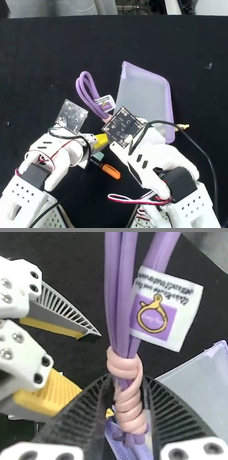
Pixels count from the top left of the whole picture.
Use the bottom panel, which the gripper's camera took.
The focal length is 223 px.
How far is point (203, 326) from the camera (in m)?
0.35
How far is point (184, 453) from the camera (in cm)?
7.4
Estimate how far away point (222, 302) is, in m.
0.39
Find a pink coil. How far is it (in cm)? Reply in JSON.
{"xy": [129, 410], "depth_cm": 12.0}
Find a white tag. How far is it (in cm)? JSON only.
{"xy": [163, 305], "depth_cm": 9.5}
